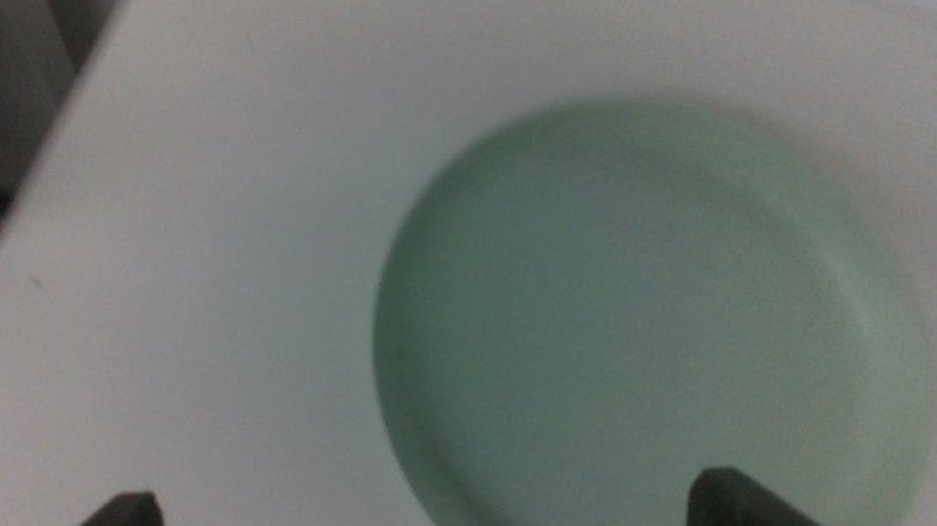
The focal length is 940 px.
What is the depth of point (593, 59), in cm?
37.0
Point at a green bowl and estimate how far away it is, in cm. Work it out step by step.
Location: (654, 357)
Endpoints: (410, 480), (882, 244)
Apparent size = √((882 - 410)² + (480 - 244)²) = 528 px
Real size ≈ 19.0 cm
Depth = focal length × real size / apparent size = 940 × 19.0 / 528 = 33.8 cm
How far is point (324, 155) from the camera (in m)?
0.341
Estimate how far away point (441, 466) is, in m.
0.308
